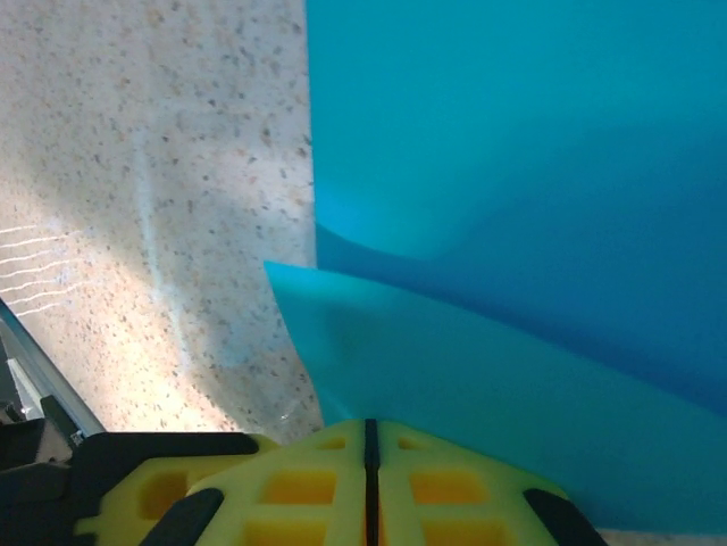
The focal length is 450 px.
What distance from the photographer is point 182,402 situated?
0.189m

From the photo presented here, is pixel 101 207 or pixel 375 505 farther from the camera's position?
pixel 101 207

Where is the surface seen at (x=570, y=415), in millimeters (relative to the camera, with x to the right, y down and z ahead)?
(30, 20, 65)

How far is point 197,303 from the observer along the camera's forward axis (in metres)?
0.153

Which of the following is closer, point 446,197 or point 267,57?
point 446,197

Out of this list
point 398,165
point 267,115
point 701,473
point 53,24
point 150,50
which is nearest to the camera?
point 701,473

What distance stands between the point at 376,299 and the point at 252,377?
7.2 centimetres

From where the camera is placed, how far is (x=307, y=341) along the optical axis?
0.103 meters

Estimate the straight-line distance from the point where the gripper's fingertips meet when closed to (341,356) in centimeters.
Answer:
1.9

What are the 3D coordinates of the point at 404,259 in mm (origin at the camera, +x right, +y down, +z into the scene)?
(8, -3, 84)

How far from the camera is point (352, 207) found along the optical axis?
91 mm

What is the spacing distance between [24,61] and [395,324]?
23.5 cm

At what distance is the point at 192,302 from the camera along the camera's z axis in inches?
6.10

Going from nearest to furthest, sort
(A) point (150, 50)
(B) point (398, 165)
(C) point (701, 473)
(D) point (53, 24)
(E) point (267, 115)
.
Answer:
1. (C) point (701, 473)
2. (B) point (398, 165)
3. (E) point (267, 115)
4. (A) point (150, 50)
5. (D) point (53, 24)

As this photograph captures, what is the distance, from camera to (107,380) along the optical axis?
265 millimetres

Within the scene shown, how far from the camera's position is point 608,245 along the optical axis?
6.1 cm

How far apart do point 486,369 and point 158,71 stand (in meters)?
0.123

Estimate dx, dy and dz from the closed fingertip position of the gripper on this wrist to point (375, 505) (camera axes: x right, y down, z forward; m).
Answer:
(0.000, 0.001, -0.025)

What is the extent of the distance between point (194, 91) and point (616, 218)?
0.353 ft

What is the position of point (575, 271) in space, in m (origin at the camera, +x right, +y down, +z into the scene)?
(0.031, -0.001, 0.065)

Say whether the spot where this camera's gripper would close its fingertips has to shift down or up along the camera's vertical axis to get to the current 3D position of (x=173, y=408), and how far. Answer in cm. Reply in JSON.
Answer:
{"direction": "down", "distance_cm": 2.5}

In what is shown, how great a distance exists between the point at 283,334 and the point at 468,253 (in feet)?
0.212

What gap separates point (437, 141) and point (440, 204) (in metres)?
0.010

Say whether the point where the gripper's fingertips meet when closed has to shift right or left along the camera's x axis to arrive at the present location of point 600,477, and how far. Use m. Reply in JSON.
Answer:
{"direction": "right", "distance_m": 0.033}

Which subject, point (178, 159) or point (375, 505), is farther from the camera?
point (178, 159)

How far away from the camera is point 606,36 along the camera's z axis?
0.055 meters

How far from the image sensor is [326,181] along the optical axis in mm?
94
